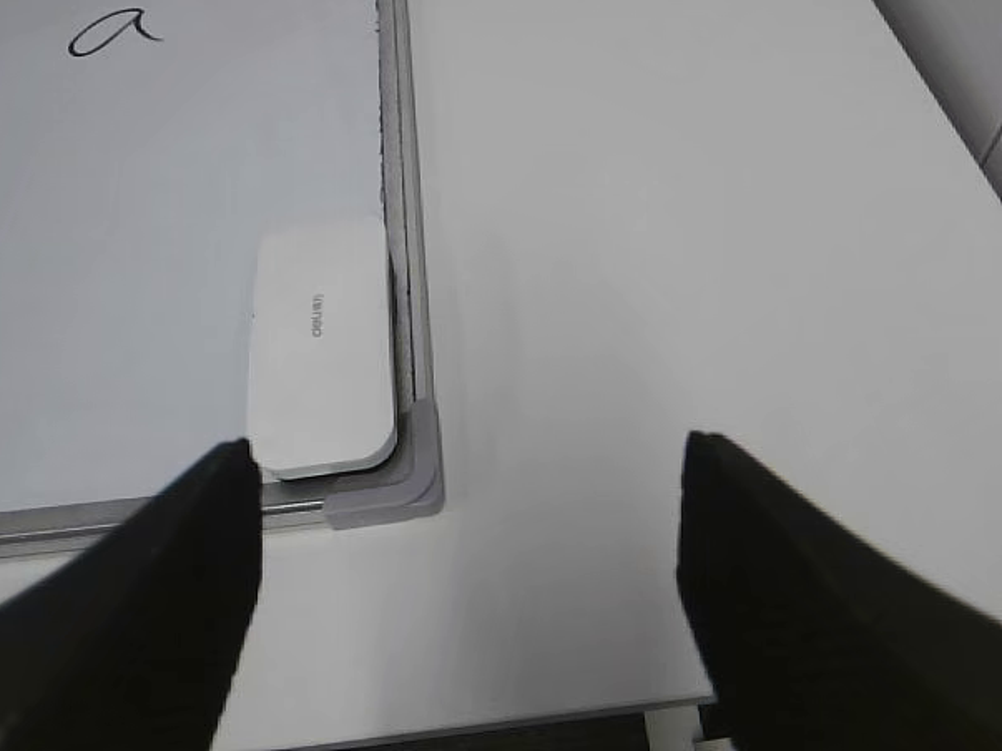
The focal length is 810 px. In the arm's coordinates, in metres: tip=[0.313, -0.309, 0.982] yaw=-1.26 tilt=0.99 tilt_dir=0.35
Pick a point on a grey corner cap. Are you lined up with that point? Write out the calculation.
Grey corner cap: at (409, 492)
Spot straight below the gripper: (494, 701)
Gap right in the image ≈ -0.032 m
Gap up in the image ≈ 0.076 m
Image right, in the arm's axes = (cos(yaw), sin(yaw)) = (cos(-1.26), sin(-1.26)) = (0.306, -0.952)
Image up, in the arm's axes = (-sin(yaw), cos(yaw)) = (0.952, 0.306)
Move = gap right × image right + gap up × image up = -0.032 × (0.306, -0.952) + 0.076 × (0.952, 0.306) = (0.063, 0.054) m
New position = tip + move = (0.313, -0.309) + (0.063, 0.054) = (0.376, -0.255) m
Length of the move = √(0.063² + 0.054²) = 0.083 m
Lined up (within 0.02 m)? 0.083 ≥ 0.02, so no
